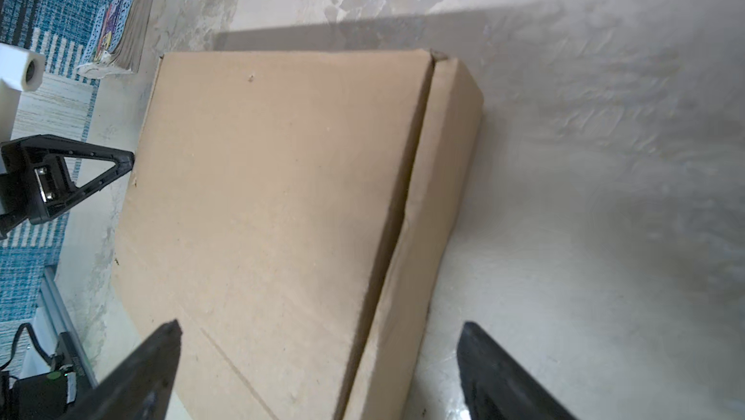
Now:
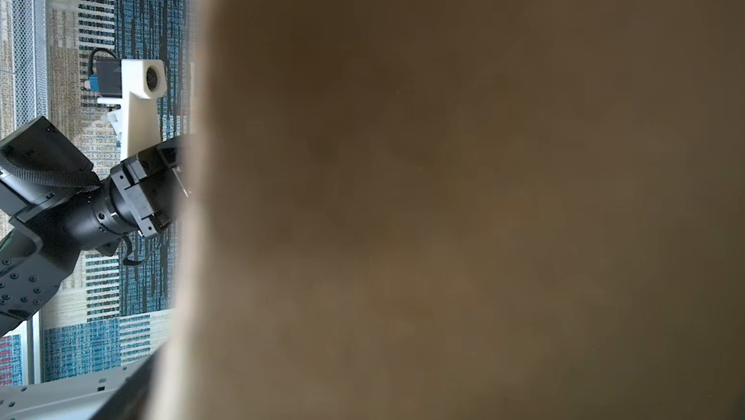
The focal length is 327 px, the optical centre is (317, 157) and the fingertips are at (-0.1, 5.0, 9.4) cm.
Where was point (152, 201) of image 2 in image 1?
[4, 200]
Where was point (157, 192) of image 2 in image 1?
[11, 192]
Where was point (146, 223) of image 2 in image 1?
out of view
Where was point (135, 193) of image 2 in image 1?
out of view
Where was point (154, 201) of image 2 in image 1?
[7, 201]
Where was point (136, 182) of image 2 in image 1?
out of view
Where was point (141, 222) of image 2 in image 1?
out of view
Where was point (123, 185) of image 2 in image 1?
out of view
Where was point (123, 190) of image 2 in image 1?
out of view
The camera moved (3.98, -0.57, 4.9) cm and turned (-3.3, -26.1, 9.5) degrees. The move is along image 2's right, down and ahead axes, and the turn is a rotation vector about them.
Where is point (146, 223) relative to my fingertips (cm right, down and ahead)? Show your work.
In image 1: out of view, so can't triangulate
Estimated depth ~ 27.3 cm
Right of the camera ~ -14.3 cm
Down from the camera ~ 5.1 cm
From the fingertips = (right, down, depth) - fingertips = (-14.3, 5.1, 27.3) - (-0.1, 5.0, 9.4) = (-14.2, 0.1, 17.9) cm
Between the fingers? no
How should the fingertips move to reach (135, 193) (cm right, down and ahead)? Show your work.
In image 1: out of view, so can't triangulate
Estimated depth ~ 26.9 cm
Right of the camera ~ -15.0 cm
Down from the camera ~ 2.7 cm
From the fingertips = (right, down, depth) - fingertips = (-15.0, 2.7, 26.9) - (-0.1, 5.0, 9.4) = (-14.9, -2.3, 17.5) cm
Between the fingers? no
